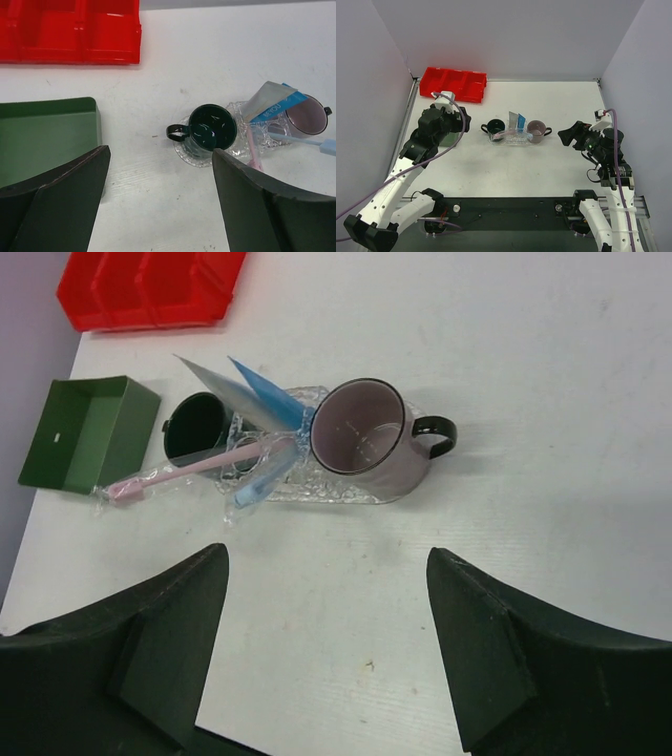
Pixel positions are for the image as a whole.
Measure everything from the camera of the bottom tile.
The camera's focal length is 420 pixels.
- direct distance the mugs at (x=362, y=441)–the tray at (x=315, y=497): 8.1 cm.
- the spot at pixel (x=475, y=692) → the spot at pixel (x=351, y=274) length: 53.2 cm.
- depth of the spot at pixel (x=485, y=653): 9.3 cm.
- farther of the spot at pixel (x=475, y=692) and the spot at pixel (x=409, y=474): The spot at pixel (x=409, y=474).
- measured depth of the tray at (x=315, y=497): 45.5 cm.
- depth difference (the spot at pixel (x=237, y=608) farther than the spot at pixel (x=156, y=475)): 9.2 cm.
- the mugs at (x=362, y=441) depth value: 42.6 cm.
